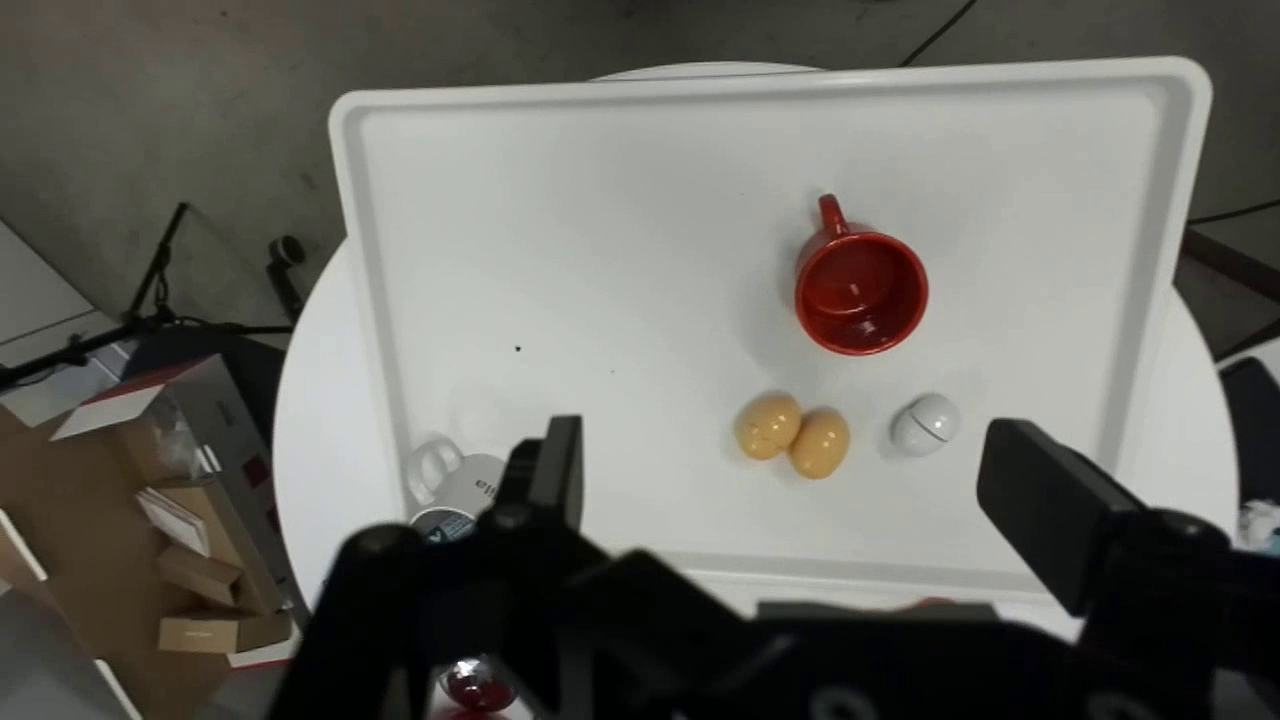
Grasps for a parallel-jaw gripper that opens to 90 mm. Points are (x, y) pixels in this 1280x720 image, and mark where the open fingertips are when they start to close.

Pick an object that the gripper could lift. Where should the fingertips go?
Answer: [[789, 474], [794, 387]]

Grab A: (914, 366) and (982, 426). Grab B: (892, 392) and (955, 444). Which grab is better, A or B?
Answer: B

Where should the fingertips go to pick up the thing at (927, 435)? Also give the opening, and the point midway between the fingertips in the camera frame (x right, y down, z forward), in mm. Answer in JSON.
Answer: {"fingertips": [[885, 393], [956, 449]], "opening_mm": 79, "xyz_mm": [239, 52, 624]}

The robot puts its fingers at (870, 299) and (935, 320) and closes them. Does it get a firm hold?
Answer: Yes

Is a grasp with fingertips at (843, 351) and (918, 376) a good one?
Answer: No

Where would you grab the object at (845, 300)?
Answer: [[868, 211], [934, 293]]

